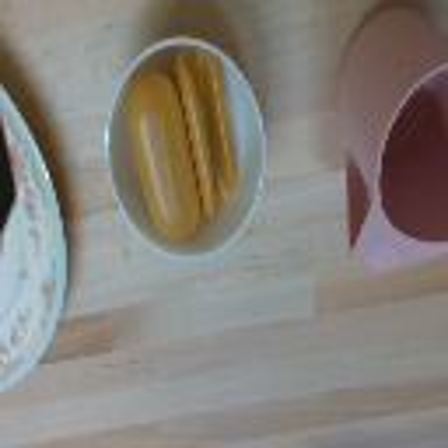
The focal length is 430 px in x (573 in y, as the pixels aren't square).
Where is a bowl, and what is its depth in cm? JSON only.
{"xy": [215, 236], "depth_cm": 33.4}
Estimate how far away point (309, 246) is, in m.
0.385
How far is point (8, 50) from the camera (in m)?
0.326
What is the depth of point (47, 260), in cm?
37.4
